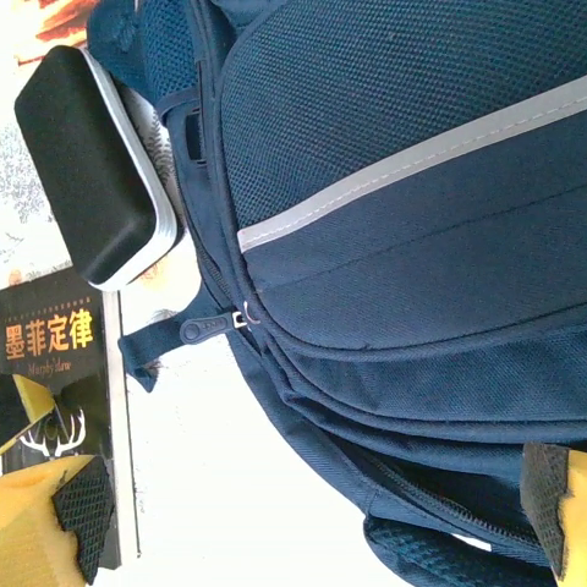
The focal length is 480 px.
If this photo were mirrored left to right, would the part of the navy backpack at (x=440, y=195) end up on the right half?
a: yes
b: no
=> b
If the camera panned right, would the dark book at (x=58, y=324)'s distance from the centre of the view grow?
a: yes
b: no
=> a
